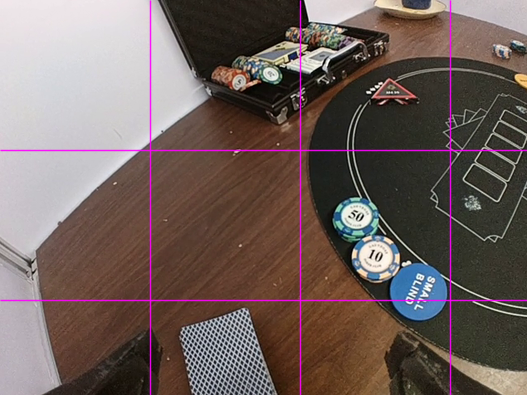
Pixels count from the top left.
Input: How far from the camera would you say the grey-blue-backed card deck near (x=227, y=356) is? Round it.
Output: 19 centimetres
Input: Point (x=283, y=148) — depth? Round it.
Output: 34 centimetres
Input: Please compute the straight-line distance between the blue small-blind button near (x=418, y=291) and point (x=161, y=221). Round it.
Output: 28 centimetres
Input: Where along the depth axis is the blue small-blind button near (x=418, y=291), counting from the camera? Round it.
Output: 19 centimetres
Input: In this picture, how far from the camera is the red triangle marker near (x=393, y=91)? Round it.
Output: 34 centimetres
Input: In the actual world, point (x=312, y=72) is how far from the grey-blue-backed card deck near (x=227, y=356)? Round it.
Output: 37 centimetres
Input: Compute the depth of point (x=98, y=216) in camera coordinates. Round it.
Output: 37 centimetres
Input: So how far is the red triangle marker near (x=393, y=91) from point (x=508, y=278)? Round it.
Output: 28 centimetres
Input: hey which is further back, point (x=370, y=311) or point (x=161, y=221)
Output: point (x=161, y=221)
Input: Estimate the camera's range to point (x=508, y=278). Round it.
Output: 17 centimetres
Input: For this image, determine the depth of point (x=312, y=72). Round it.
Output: 37 centimetres
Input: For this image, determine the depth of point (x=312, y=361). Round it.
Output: 18 centimetres
